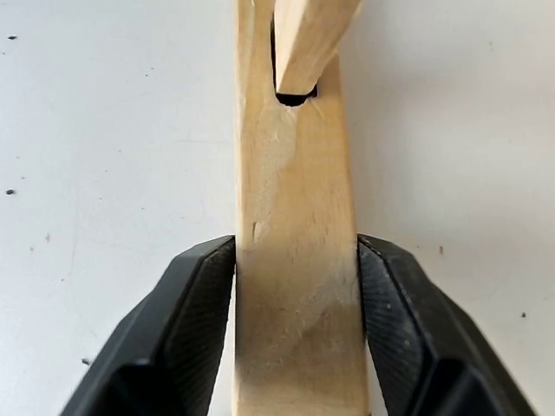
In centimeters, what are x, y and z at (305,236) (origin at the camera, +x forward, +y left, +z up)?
(8.3, -0.7, -0.4)

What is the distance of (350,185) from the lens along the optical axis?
0.287 ft

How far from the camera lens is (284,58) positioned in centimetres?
7.8

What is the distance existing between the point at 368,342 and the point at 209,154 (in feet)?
0.30

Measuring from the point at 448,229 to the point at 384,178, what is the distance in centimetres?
3.4

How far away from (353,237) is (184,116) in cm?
8.5

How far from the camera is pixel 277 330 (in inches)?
3.13

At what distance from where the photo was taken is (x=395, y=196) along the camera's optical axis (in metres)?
0.11

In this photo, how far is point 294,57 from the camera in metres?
0.07

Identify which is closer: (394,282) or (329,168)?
(394,282)

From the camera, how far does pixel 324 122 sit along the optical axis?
0.09m

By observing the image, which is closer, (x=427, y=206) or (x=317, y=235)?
(x=317, y=235)

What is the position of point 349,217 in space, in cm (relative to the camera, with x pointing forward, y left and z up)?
(8.5, -2.1, 0.2)

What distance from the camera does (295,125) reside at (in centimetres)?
9.0

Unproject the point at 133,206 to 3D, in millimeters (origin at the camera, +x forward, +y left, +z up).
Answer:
(105, 60, 7)

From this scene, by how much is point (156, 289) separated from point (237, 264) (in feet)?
0.08

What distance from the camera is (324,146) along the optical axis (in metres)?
0.09

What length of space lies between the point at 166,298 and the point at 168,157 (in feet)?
0.23

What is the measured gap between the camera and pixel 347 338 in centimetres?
8.0

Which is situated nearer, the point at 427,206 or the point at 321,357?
the point at 321,357

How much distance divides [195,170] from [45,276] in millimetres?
68
